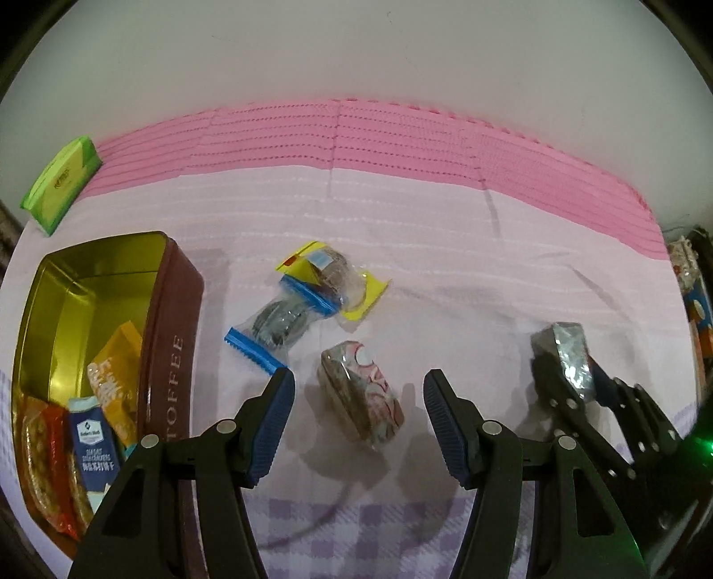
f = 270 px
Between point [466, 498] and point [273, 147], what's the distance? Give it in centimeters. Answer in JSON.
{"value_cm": 32.2}

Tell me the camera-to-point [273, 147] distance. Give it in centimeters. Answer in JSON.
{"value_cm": 22.8}

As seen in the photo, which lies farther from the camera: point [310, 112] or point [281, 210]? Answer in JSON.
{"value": "point [310, 112]"}

